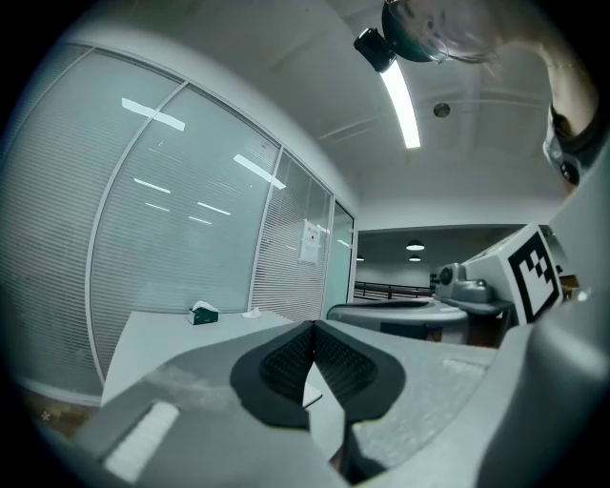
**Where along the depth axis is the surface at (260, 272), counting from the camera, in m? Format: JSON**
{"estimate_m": 1.135}

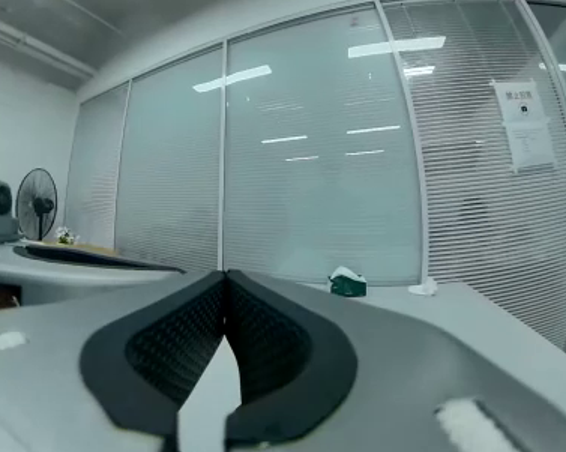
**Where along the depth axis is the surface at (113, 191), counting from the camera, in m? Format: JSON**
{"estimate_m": 1.600}

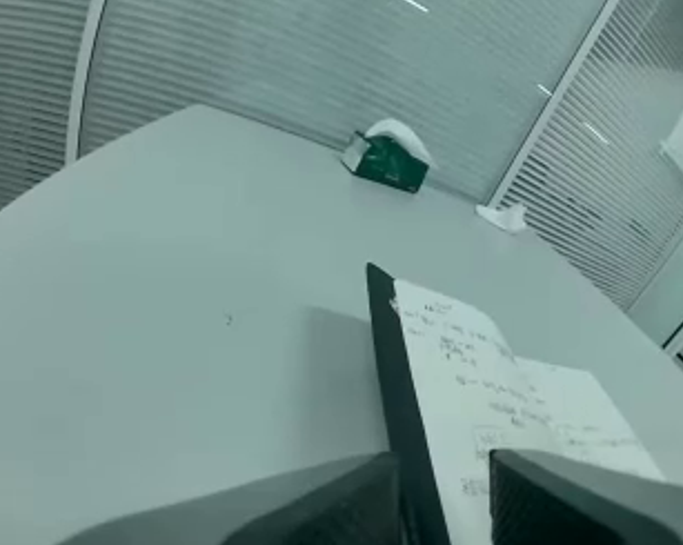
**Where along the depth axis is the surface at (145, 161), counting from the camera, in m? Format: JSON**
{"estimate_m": 0.381}

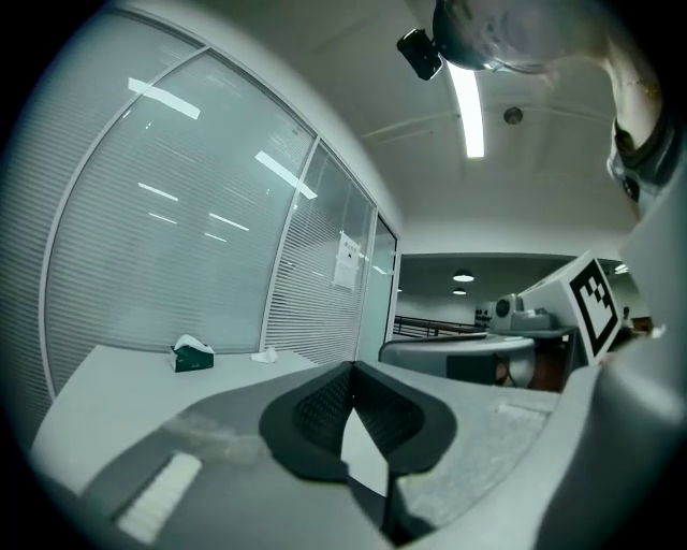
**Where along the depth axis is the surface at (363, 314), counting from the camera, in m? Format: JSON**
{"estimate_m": 1.634}

